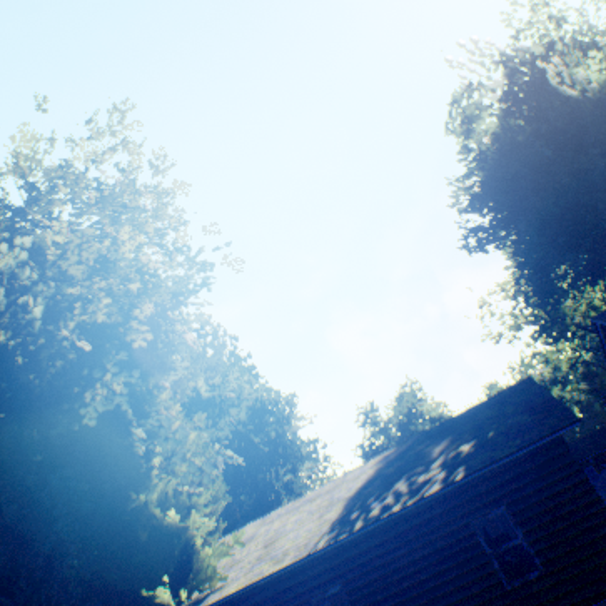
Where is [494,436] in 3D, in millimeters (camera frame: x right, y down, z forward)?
(5263, 3557, 16188)

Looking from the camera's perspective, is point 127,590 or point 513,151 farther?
point 513,151

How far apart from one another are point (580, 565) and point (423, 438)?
6.67m

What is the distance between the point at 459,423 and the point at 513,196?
15.5m

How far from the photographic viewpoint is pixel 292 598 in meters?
16.7

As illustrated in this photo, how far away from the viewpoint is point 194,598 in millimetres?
17368

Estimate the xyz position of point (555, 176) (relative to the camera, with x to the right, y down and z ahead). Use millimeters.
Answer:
(12998, -6835, 28431)

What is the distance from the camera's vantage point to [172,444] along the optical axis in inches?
782

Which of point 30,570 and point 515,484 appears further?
point 30,570

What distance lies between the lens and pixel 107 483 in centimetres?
1861

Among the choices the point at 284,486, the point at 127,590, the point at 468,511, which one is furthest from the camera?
the point at 284,486

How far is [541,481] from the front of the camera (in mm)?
15145

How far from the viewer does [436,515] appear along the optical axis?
15856 millimetres

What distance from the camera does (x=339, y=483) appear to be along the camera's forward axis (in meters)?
21.0

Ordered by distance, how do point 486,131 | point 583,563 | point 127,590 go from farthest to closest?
point 486,131 > point 127,590 > point 583,563

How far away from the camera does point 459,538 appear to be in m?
15.5

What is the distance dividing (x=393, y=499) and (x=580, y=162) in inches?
809

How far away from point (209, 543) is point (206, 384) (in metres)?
9.92

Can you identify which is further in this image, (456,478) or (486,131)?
(486,131)

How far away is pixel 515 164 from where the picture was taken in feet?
100

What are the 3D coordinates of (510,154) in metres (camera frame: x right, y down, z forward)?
(11.63, -8.66, 30.59)

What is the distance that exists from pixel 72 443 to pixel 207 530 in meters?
6.01

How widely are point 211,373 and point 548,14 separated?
31.7 metres
